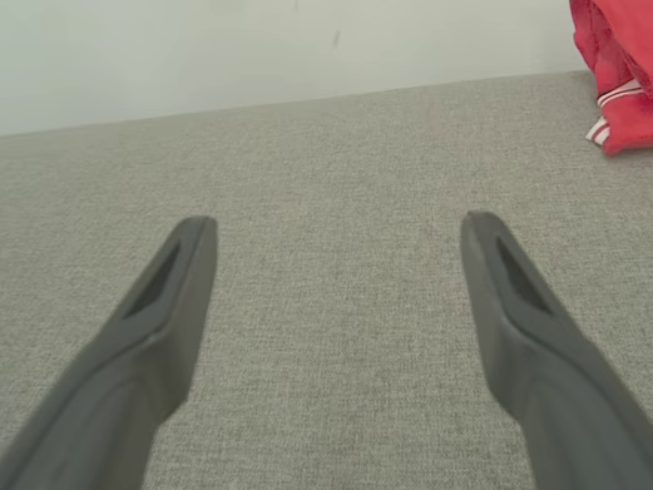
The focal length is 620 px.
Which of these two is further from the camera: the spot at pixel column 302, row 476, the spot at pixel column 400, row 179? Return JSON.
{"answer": "spot at pixel column 400, row 179"}
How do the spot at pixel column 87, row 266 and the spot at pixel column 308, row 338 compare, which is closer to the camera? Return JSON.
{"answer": "spot at pixel column 308, row 338"}
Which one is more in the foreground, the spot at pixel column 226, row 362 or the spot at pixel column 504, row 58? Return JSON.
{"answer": "spot at pixel column 226, row 362"}
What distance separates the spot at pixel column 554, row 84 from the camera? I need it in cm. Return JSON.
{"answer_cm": 41.0}
